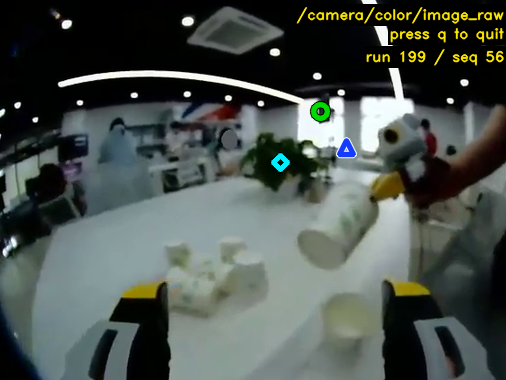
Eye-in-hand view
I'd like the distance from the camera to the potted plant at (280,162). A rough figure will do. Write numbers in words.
seventy-five centimetres
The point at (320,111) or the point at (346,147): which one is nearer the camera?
the point at (320,111)
